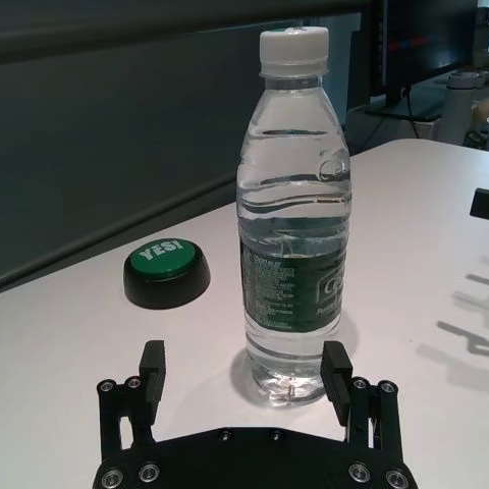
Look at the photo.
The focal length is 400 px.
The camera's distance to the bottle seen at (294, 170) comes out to nineteen centimetres.
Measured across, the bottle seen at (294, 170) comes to six centimetres.
